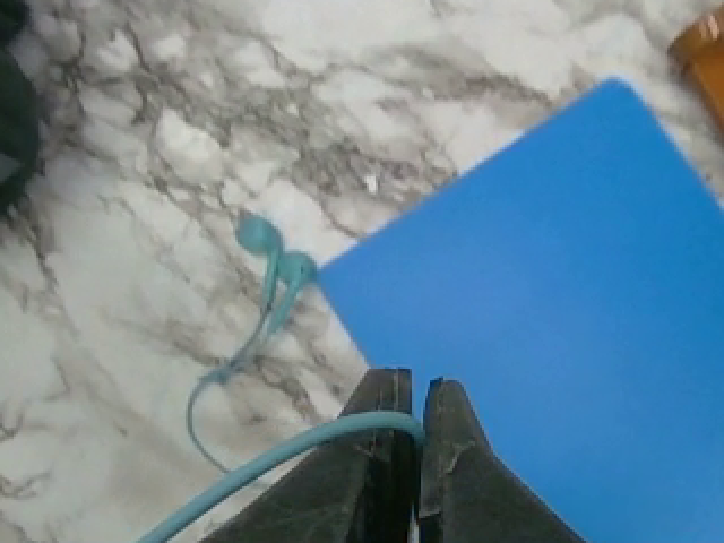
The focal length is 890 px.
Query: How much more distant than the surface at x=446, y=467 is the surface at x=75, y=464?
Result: about 29.3 centimeters
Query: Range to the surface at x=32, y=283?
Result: about 40.8 centimeters
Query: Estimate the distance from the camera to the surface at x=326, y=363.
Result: about 38.4 centimeters
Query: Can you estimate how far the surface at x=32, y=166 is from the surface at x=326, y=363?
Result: about 14.8 centimeters
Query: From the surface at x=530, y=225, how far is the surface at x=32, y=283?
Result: about 22.0 centimeters
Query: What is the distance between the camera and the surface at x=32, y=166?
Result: about 38.8 centimeters
